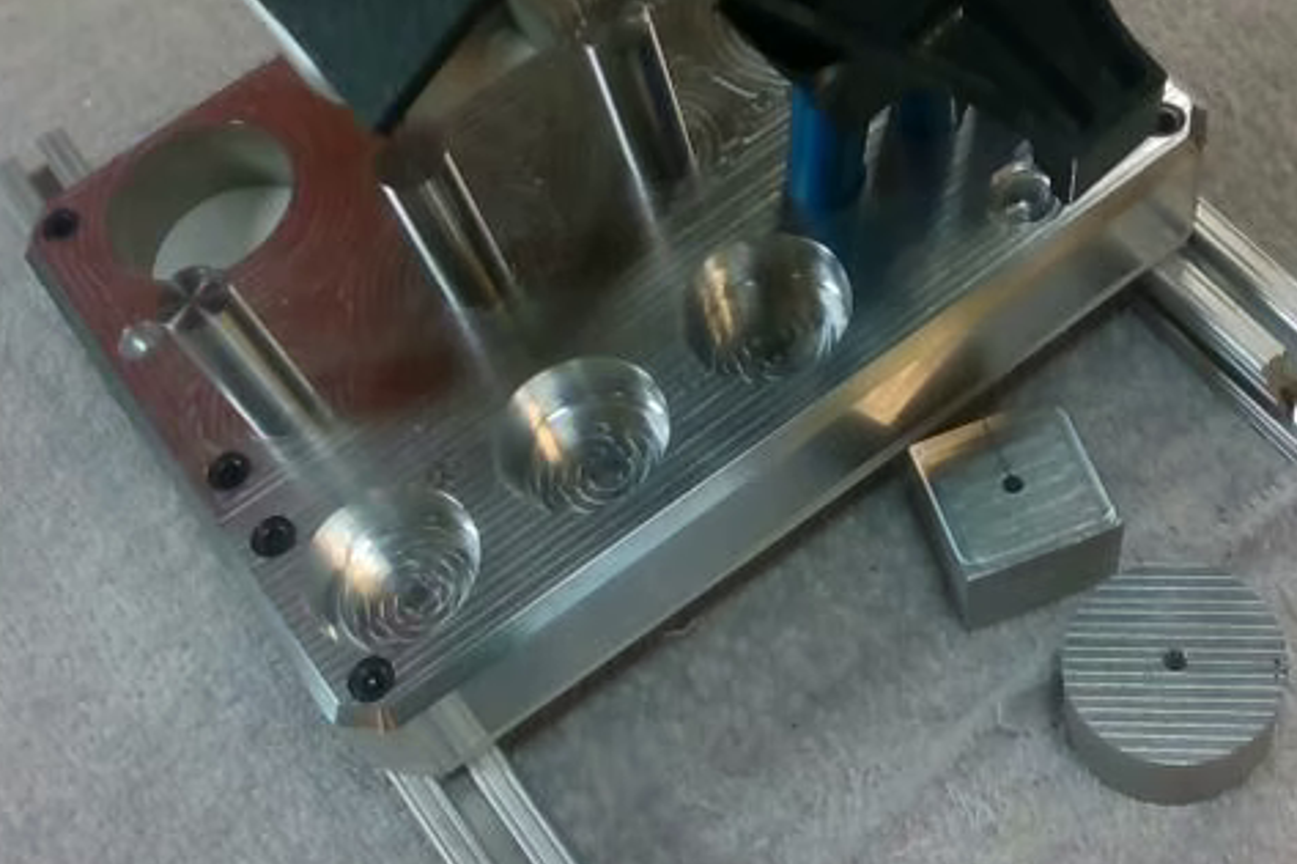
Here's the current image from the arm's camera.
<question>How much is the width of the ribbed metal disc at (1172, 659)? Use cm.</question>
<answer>4.7</answer>
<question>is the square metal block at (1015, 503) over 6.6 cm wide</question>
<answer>No.</answer>
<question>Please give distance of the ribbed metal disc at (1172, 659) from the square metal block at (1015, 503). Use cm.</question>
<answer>5.2</answer>
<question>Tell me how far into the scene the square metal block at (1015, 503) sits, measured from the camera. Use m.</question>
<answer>0.392</answer>
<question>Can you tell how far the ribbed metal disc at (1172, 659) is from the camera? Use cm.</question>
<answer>37.3</answer>
